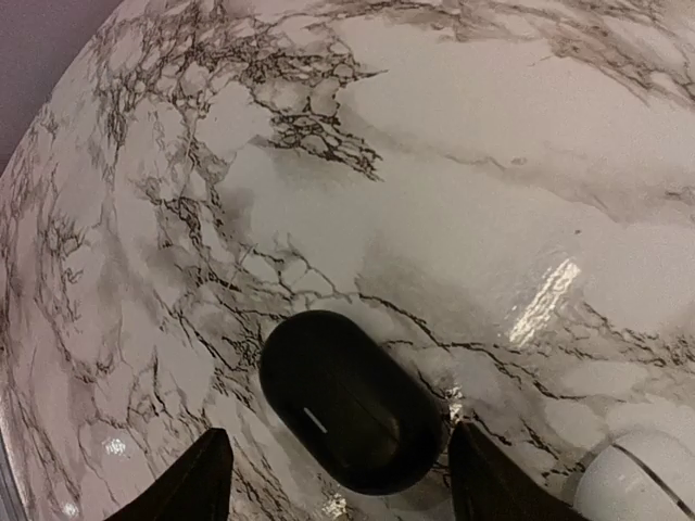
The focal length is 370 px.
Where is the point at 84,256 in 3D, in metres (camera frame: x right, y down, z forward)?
(-0.177, -0.001, 0.219)

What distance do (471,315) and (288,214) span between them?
8.5cm

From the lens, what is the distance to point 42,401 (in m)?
0.205

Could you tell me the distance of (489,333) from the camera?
113mm

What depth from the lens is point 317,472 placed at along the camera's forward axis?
0.120m

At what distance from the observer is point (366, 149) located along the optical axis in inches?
5.93

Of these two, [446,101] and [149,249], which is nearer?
[446,101]

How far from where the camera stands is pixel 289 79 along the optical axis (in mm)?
183

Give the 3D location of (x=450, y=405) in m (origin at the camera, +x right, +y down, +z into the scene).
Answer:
(0.036, 0.047, 0.111)

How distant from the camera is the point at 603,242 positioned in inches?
4.11

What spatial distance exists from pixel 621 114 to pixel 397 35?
0.367 feet

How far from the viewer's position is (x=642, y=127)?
106 mm

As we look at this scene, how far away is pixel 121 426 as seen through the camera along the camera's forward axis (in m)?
0.164

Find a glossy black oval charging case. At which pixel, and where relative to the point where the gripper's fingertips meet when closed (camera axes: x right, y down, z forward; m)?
(353, 404), offset (0.003, -0.012, 0.004)

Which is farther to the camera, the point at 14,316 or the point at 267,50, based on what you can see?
the point at 14,316

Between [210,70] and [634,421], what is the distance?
284 millimetres

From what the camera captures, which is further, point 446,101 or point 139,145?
point 139,145

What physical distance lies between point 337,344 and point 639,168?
4.91 inches
